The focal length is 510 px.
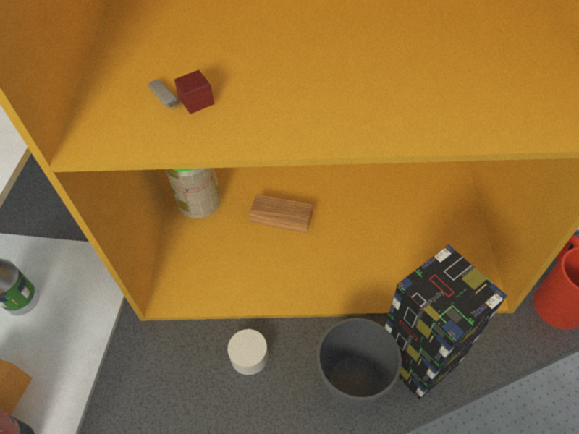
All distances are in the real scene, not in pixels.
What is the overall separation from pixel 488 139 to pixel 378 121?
90mm

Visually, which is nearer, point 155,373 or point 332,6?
point 332,6

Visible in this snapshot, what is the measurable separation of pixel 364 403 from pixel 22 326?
17.33 inches

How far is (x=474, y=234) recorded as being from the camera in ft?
2.348

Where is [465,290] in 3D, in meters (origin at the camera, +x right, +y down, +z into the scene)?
(0.162, 0.068, 0.474)

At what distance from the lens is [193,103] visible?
1.441ft

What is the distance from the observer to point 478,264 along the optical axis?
0.688 m

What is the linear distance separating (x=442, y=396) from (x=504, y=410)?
0.839 meters

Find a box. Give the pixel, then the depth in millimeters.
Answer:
[439,317], 459 millimeters

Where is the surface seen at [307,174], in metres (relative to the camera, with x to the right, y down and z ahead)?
(0.027, -0.065, 0.789)

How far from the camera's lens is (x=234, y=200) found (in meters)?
0.765

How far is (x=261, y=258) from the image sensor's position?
2.310ft

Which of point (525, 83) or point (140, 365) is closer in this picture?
point (525, 83)

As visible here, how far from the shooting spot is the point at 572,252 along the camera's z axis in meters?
0.605

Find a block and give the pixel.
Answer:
(281, 213)

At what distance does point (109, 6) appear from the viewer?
1.798 feet

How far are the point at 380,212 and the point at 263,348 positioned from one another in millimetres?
267

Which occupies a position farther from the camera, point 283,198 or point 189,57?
point 283,198

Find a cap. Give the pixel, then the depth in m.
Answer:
(248, 351), 0.605 m

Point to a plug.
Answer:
[163, 94]

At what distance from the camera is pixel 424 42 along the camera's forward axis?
495 mm
